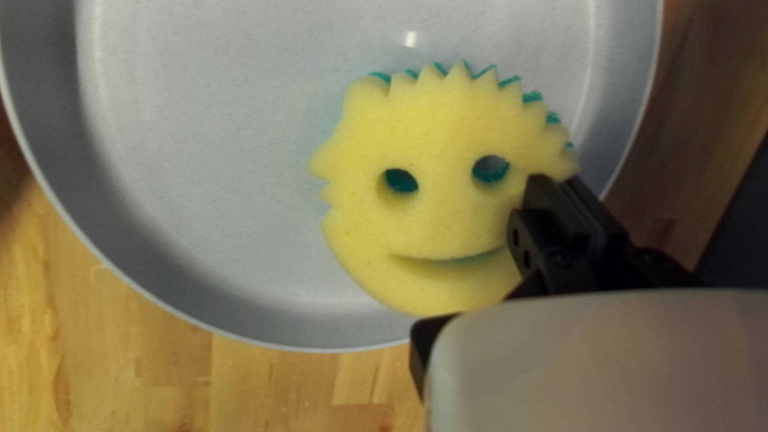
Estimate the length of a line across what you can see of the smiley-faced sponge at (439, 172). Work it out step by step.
Actual size ~ 9.8 cm
Opposite edges: (375, 298), (495, 66)
Size in the image = sqrt((495 - 375)**2 + (298 - 66)**2) = 261 px
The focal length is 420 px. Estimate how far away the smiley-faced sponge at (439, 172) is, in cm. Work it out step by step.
Depth = focal length * actual size / size in the image = 420 * 9.8 / 261 = 15.8 cm
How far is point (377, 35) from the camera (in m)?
0.177
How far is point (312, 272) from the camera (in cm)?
22.0
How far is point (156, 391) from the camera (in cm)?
23.5
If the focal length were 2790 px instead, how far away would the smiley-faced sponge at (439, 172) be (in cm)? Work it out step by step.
Depth = focal length * actual size / size in the image = 2790 * 9.8 / 261 = 104.8 cm
